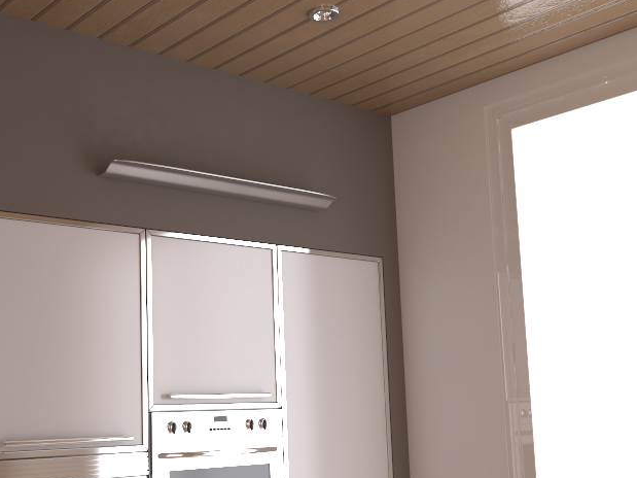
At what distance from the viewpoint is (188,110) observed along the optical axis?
3.38 m

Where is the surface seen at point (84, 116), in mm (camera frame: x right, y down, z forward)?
(-790, -413, 3070)

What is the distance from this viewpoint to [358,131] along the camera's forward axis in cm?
400

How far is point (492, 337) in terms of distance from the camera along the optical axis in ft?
11.9

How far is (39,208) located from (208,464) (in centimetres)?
106

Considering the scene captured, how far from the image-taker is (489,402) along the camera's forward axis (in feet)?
11.8

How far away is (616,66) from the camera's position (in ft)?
11.1

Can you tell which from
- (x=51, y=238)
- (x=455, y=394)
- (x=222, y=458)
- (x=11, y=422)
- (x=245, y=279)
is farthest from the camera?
(x=455, y=394)

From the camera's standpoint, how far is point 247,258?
3466 millimetres

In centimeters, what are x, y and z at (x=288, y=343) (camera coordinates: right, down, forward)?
(-12, 41, 353)

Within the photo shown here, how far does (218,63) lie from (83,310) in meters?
1.09

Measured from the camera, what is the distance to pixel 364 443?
147 inches

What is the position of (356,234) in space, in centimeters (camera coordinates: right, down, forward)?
(16, -2, 388)

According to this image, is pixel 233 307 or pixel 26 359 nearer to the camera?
pixel 26 359

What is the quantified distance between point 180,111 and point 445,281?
131cm

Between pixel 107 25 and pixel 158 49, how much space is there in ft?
0.87

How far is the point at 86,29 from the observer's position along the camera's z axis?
309cm

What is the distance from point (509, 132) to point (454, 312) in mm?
756

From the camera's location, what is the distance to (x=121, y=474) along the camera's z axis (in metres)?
2.94

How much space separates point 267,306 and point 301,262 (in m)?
0.26

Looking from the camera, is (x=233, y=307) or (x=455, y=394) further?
(x=455, y=394)

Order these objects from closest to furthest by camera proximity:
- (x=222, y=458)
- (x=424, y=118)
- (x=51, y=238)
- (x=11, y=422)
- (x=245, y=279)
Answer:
(x=11, y=422), (x=51, y=238), (x=222, y=458), (x=245, y=279), (x=424, y=118)

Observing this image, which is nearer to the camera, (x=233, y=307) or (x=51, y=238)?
(x=51, y=238)
